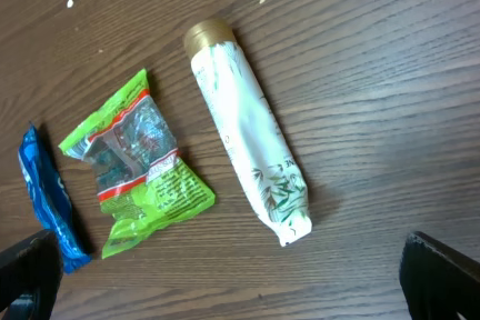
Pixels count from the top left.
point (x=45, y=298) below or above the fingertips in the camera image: below
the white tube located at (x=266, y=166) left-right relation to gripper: right
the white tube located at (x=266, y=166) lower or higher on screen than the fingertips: higher
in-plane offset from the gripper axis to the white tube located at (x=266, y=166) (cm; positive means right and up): 3.0, -9.0
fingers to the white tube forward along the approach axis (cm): 18.5
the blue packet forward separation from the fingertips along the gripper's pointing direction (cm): 29.6
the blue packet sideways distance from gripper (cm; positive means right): -23.0
